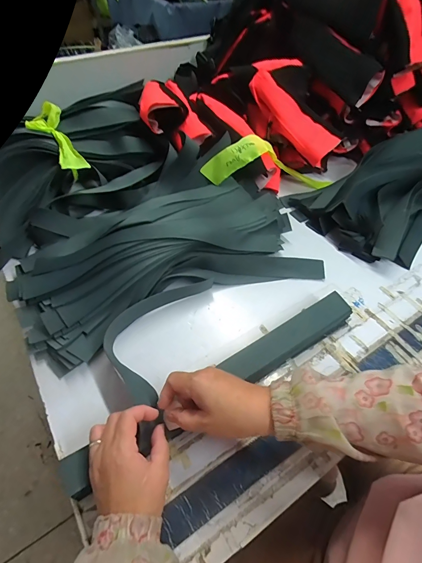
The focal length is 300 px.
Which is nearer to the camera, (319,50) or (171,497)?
(171,497)

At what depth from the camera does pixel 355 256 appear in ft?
1.937

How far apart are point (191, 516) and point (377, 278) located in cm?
48.3

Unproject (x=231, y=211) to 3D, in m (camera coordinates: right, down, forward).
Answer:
(0.039, -0.133, 0.578)

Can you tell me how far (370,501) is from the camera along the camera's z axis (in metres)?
0.361

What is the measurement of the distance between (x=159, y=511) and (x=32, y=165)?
0.595 meters

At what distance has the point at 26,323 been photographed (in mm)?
478

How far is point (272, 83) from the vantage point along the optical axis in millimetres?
616

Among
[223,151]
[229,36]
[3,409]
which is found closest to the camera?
[223,151]

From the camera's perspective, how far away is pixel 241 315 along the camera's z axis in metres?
0.511

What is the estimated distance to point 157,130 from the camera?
626 mm

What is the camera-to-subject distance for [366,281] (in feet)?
1.838

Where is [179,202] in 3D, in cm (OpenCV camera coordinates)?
(-6.0, -15.4, 59.1)

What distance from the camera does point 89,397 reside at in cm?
42.9

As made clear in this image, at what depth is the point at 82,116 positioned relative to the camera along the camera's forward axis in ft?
2.101

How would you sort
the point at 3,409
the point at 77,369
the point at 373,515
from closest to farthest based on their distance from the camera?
the point at 373,515 < the point at 77,369 < the point at 3,409

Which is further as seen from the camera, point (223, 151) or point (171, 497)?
point (223, 151)

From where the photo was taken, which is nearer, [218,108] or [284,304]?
[284,304]

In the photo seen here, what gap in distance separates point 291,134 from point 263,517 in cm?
64.6

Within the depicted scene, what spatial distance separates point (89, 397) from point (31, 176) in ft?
1.395

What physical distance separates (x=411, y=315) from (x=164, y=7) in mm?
2091

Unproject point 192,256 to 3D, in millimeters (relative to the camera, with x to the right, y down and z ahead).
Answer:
(-32, -44, 526)

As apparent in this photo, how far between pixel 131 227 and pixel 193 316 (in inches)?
7.33
